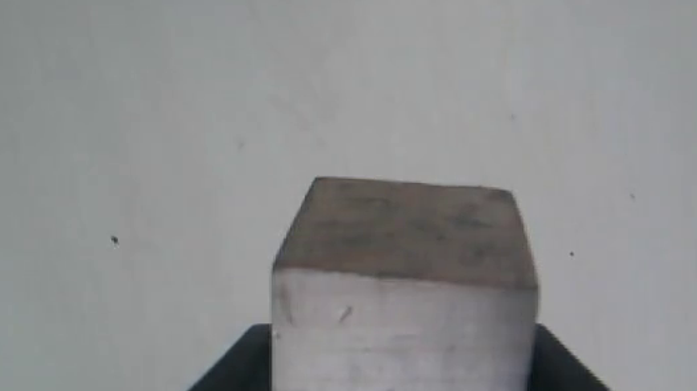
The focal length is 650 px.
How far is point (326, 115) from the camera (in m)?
0.235
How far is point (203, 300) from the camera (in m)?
0.250
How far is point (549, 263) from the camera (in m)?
0.249
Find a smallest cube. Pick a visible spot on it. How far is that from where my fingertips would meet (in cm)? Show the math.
Where the fingertips would meet: at (390, 366), depth ≈ 12.0 cm
Smallest cube: at (402, 338), depth ≈ 9.2 cm
Forward = object depth - fingertip depth = 9.2 - 12.0 = -2.8 cm
Right of the fingertips ≈ 0.2 cm
Down from the fingertips ≈ -1.1 cm
Distance = sqrt(forward^2 + right^2 + down^2) = sqrt((-2.8)^2 + 0.2^2 + (-1.1)^2) = 3.0 cm
